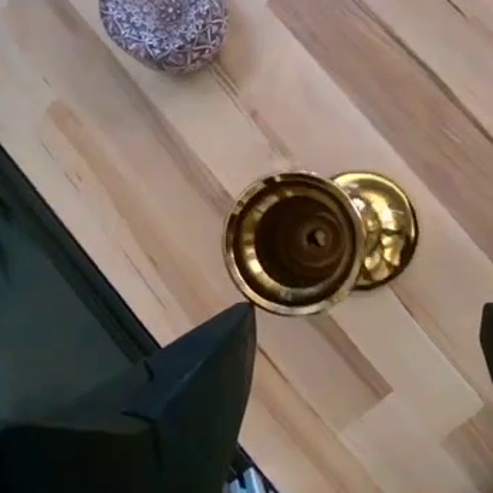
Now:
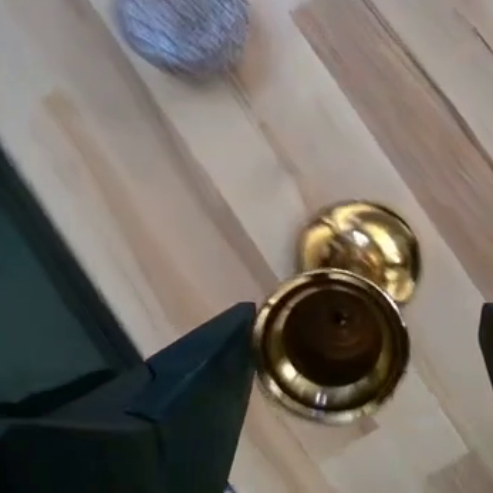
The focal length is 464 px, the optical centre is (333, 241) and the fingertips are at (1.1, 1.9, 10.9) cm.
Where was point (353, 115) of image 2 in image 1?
[337, 92]
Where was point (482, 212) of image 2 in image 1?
[470, 167]
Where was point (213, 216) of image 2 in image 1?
[215, 204]
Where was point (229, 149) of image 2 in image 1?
[222, 137]
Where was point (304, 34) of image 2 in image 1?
[283, 21]
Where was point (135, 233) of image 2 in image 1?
[143, 229]
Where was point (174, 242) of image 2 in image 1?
[179, 233]
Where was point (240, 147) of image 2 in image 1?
[233, 135]
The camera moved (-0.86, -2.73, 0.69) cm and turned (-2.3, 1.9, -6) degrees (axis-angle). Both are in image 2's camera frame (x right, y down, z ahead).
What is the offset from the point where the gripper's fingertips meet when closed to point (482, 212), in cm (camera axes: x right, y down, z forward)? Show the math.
Same point in image 1: (470, 167)
Lens distortion: small
Without the rotation = (470, 167) rotated by (2.3, -1.9, 6) degrees = (462, 163)
Shift in y = 163 - 212 = -49 px
Pixels from centre = 163 - 241 = -78 px
Depth = (focal length × move down - pixels from centre × move ahead) / shift = (464 × (-2.73) - (-78) × 0.69) / (-49) = (-1266.72 - (-53.82)) / (-49) = -1212.9 / (-49) = 24.8 cm
Right of the camera = (x - centre x) × depth / focal length = (482 - 333) × 24.8 / 464 = 8.0 cm
Down from the camera = (y - centre y) × depth / focal length = (212 - 241) × 24.8 / 464 = -1.6 cm
Offset = (right, down, depth) - fingertips = (8.0, -1.6, 24.8) - (1.1, 1.9, 10.9) = (6.9, -3.5, 13.9) cm
Between the fingers? no
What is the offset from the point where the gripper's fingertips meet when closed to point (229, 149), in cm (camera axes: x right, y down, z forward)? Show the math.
Same point in image 1: (222, 137)
Lens distortion: small
Without the rotation = (222, 137) rotated by (2.3, -1.9, 6) degrees = (217, 104)
Shift in y = 104 - 149 = -45 px
Pixels from centre = 104 - 241 = -137 px
Depth = (focal length × move down - pixels from centre × move ahead) / shift = (464 × (-2.73) - (-137) × 0.69) / (-45) = (-1266.72 - (-94.53)) / (-45) = -1172.19 / (-45) = 26.0 cm
Right of the camera = (x - centre x) × depth / focal length = (229 - 333) × 26.0 / 464 = -5.8 cm
Down from the camera = (y - centre y) × depth / focal length = (149 - 241) × 26.0 / 464 = -5.2 cm
Offset = (right, down, depth) - fingertips = (-5.8, -5.2, 26.0) - (1.1, 1.9, 10.9) = (-6.9, -7.1, 15.1) cm
Between the fingers? no
